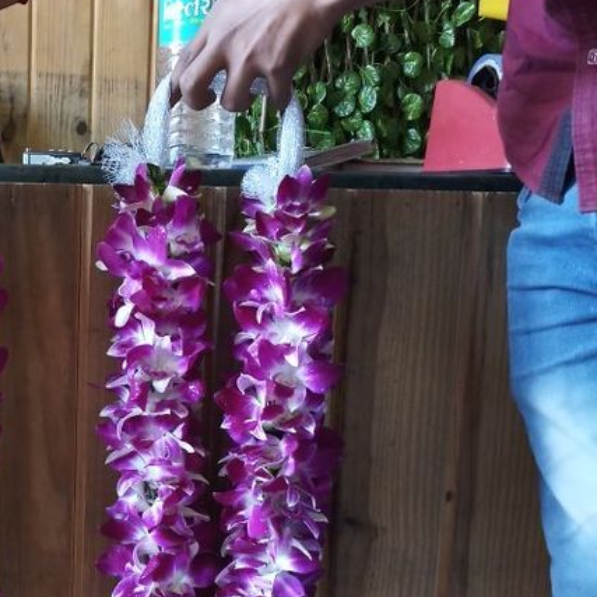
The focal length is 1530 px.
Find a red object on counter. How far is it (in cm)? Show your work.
Position in the image: (463, 130)
Edges: (450, 80), (473, 169)
Apparent span = sqrt((473 - 450)**2 + (169 - 80)**2) = 92 px
Actual span ~ 10.7 cm
Depth = focal length * actual span / apparent span = 1530 * 10.7 / 92 = 177.9 cm
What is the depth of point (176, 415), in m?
1.480
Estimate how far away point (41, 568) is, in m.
1.606
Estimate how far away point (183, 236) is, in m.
1.463
